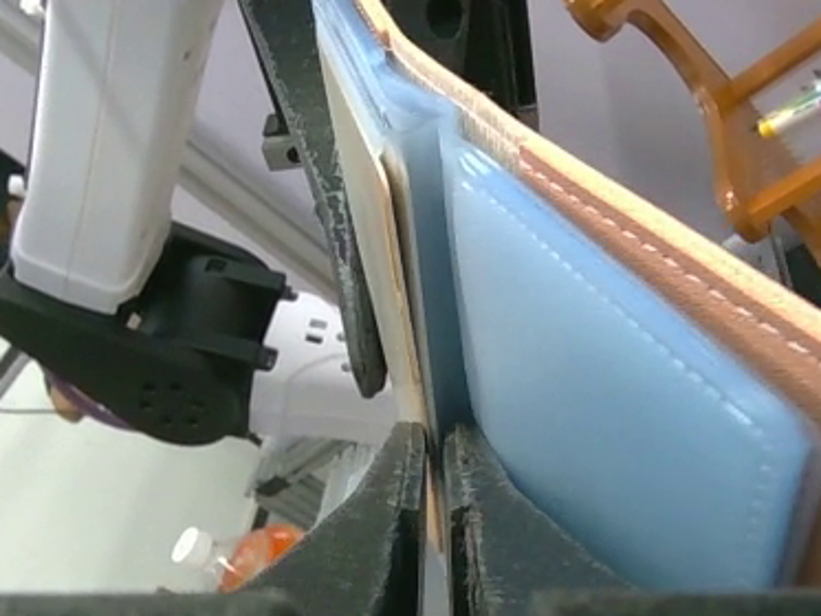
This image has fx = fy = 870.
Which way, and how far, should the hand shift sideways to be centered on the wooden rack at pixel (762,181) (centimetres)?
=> For the wooden rack at pixel (762,181): 18.1 centimetres right.
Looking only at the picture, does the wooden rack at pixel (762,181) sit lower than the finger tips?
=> No.
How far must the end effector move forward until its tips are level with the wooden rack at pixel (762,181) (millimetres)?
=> Looks like 290 millimetres.
